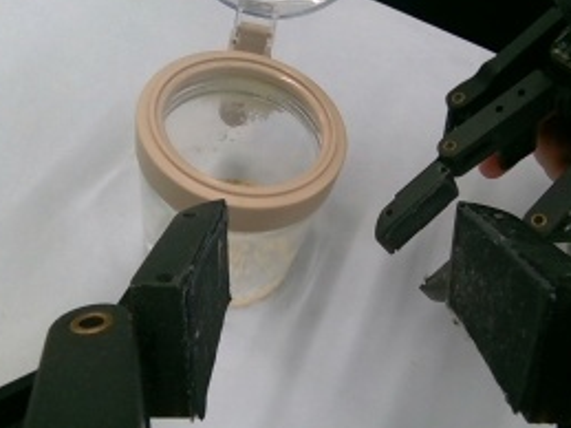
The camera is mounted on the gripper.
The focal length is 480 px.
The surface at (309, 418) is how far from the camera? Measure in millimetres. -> 221 millimetres.
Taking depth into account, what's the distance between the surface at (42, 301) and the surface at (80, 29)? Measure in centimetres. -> 19.3 centimetres.
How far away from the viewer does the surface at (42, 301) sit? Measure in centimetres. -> 22.4 centimetres.
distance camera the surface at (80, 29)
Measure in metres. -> 0.324 metres.
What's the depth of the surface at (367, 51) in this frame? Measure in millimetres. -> 374 millimetres.
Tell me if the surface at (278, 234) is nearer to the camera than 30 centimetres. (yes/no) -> Yes.
